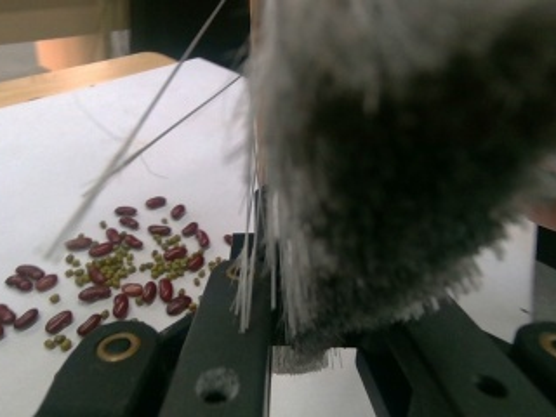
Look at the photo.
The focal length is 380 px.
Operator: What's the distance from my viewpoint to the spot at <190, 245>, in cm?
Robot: About 27.3 centimeters
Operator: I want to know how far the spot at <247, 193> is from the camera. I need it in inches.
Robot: About 13.3 inches
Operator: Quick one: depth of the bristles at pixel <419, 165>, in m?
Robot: About 0.048 meters
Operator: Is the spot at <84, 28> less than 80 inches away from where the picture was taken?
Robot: Yes
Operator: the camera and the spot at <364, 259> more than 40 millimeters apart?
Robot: Yes
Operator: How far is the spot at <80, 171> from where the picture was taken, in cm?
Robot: About 31.5 centimeters
